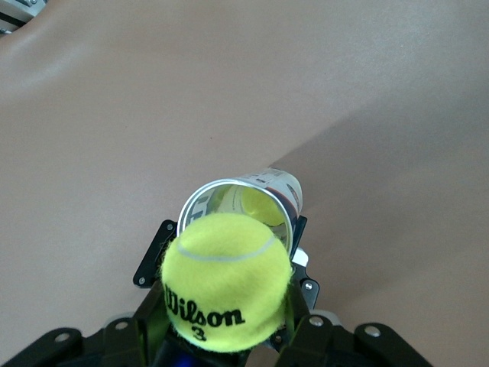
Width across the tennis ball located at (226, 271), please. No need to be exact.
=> About 6 cm, judging by the image.
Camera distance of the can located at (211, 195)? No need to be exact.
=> Depth: 21 cm.
